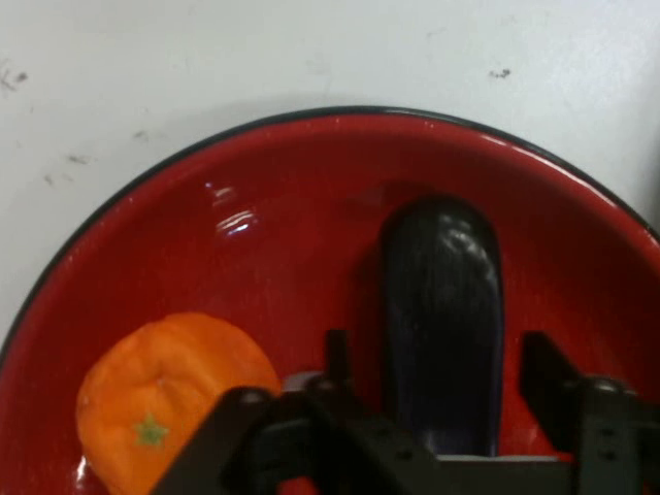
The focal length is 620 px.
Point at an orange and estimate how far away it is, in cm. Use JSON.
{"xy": [170, 387], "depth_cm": 18.0}
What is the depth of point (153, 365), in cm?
18.1
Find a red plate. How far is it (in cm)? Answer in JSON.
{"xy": [258, 196], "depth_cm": 22.3}
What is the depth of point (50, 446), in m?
0.21
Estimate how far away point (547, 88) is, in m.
0.24
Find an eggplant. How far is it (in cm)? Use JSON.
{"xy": [442, 258], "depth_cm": 18.7}
